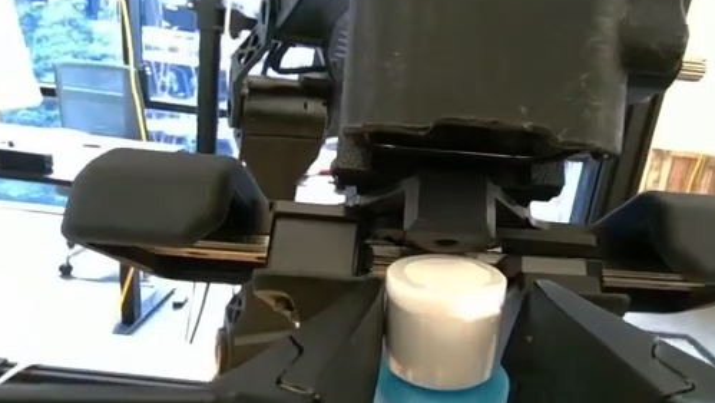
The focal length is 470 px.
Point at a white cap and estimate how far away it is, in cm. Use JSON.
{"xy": [446, 287], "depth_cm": 9.9}
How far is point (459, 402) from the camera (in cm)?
9.7
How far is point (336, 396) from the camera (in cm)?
6.6
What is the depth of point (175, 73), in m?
2.92
